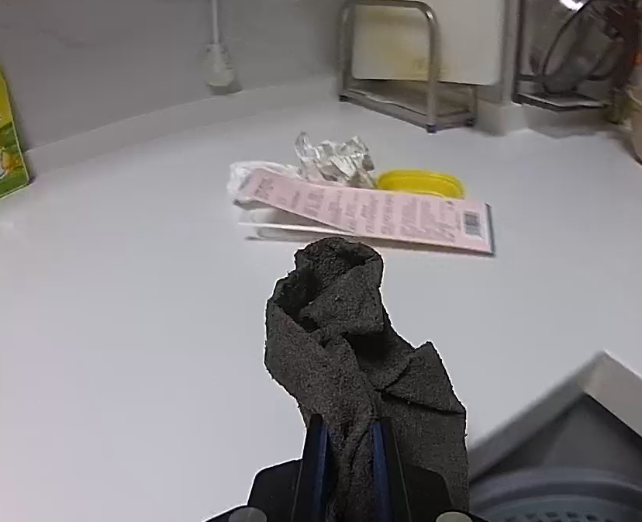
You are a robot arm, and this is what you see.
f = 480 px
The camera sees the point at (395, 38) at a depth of 59 cm.
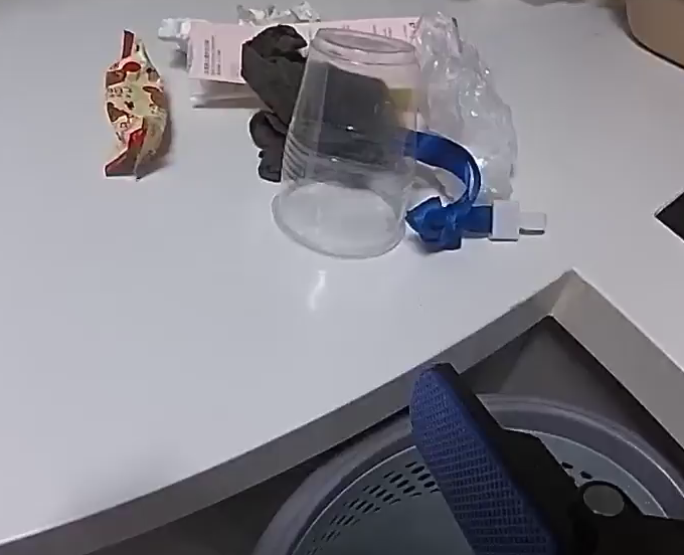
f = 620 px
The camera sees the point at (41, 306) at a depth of 25 cm.
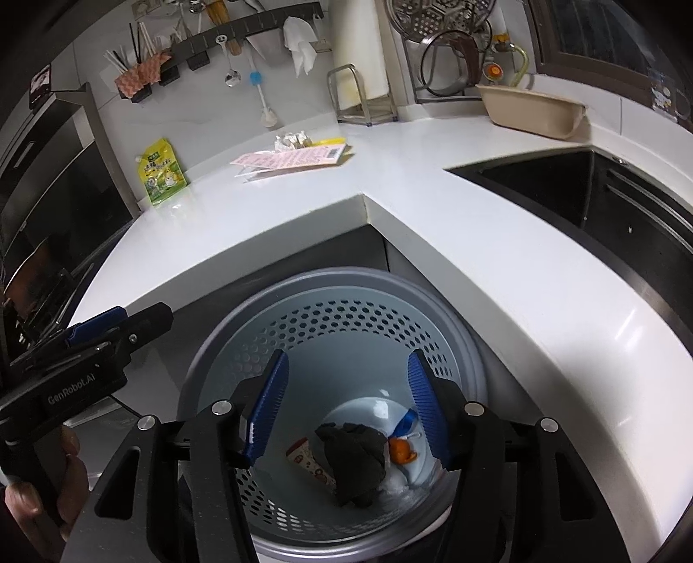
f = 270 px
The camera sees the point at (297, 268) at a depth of 28 cm.
